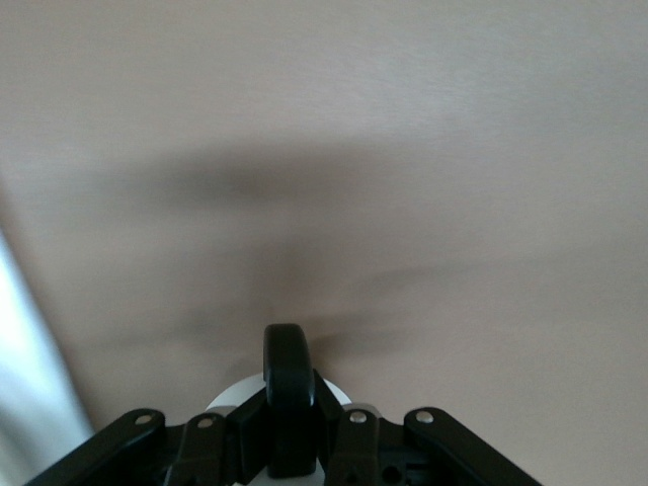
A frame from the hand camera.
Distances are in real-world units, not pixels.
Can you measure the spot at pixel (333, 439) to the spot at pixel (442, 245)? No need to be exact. It's about 0.13m.
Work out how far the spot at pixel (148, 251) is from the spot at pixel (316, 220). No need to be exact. Close to 0.09m.
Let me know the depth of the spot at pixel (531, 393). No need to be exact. I'd say 0.23m.
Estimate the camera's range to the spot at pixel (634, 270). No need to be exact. Close to 0.21m.
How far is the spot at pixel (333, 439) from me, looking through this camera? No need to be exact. The spot at pixel (333, 439) sits about 0.11m away.
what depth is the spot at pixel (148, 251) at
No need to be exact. The camera is 0.21m from the spot at pixel (148, 251).
